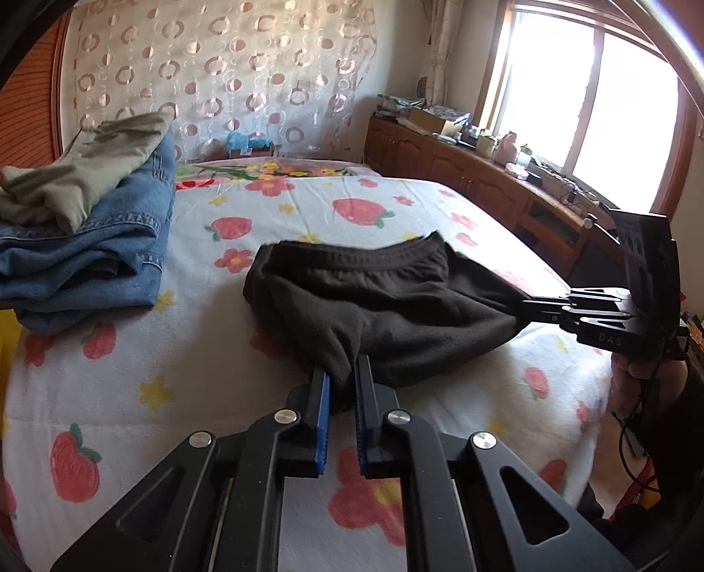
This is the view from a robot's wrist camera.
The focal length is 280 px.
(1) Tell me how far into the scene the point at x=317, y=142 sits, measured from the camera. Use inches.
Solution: Its depth is about 74.0 in.
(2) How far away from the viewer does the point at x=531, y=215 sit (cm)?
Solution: I'd estimate 112.0 cm.
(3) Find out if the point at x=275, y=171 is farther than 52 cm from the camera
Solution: yes
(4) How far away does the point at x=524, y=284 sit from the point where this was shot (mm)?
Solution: 308 mm or so.
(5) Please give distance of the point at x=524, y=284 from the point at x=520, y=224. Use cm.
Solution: The distance is about 112.4 cm.
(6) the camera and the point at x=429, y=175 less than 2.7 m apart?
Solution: yes
